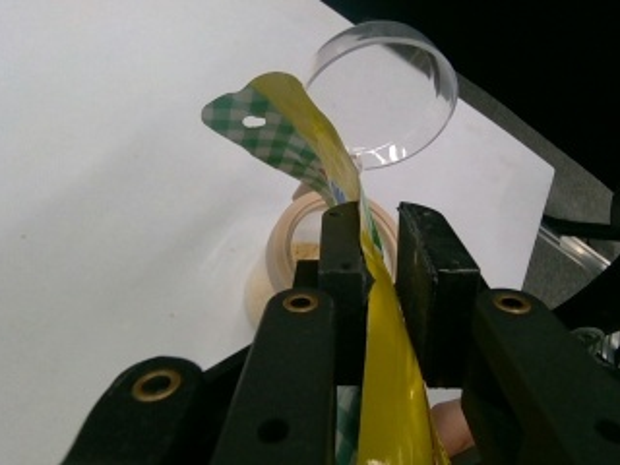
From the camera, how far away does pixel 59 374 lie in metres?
0.247

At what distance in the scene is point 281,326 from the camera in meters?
0.070

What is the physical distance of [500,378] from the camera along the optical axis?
62 mm

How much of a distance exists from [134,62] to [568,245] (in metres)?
1.449

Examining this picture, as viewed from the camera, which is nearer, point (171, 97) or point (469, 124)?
point (171, 97)

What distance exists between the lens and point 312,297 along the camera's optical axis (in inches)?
3.03

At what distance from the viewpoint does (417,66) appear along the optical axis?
0.203m

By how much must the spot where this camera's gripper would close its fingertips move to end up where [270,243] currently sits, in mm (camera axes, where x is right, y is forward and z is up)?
(-38, 116, -4)

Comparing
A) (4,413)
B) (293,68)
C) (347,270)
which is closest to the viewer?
(347,270)

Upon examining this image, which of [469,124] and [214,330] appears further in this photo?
[469,124]

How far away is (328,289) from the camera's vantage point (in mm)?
82

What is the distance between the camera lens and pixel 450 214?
1.249ft

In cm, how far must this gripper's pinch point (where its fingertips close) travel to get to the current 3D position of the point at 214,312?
20.0

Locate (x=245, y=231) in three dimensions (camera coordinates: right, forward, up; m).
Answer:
(-0.048, 0.316, 0.001)

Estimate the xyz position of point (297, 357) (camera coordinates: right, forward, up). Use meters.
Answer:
(-0.002, 0.062, -0.018)

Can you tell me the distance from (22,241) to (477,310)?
0.286 m

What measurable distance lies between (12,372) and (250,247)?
6.12 inches

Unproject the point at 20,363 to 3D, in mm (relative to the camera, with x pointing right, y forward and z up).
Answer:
(-161, 244, -73)

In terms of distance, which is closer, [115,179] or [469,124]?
[115,179]

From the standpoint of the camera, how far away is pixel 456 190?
395 mm

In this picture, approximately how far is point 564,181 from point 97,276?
1641 mm

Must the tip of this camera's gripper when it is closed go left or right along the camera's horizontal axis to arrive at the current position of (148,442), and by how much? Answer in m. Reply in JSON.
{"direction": "left", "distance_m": 0.037}

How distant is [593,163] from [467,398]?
1.341 m

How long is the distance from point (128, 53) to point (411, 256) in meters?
0.343

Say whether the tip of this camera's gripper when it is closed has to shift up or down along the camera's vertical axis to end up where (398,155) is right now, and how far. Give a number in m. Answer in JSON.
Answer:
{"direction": "up", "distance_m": 0.044}

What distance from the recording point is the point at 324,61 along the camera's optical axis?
0.181 m

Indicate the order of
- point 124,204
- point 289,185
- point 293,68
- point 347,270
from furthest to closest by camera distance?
1. point 293,68
2. point 289,185
3. point 124,204
4. point 347,270
